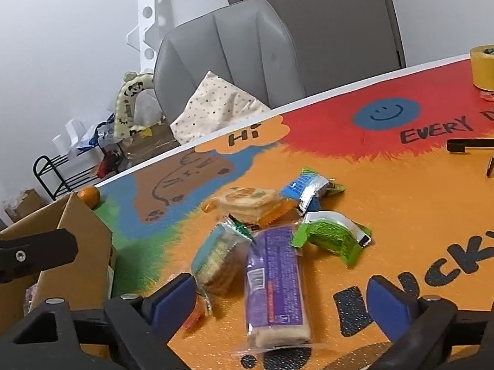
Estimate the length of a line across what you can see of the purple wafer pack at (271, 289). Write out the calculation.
Actual size ≈ 4.3 cm
Endpoints: (245, 293), (301, 285)
Apparent size = √((301 − 245)² + (293 − 285)²) = 57 px
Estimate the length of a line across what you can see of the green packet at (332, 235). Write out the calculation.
Actual size ≈ 6.0 cm
Endpoints: (298, 223), (364, 248)
Apparent size = √((364 − 298)² + (248 − 223)²) = 71 px
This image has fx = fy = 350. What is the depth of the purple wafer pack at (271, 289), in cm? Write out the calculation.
Depth = focal length × actual size ÷ apparent size = 350 × 4.3 ÷ 57 = 26.4 cm
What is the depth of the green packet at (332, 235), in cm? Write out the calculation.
Depth = focal length × actual size ÷ apparent size = 350 × 6.0 ÷ 71 = 29.6 cm
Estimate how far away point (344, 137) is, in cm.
43.6
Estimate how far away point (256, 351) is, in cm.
22.7
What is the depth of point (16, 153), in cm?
201.9
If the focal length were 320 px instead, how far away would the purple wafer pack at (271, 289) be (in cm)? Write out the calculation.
Depth = focal length × actual size ÷ apparent size = 320 × 4.3 ÷ 57 = 24.1 cm
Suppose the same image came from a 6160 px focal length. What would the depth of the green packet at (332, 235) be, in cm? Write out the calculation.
Depth = focal length × actual size ÷ apparent size = 6160 × 6.0 ÷ 71 = 520.6 cm
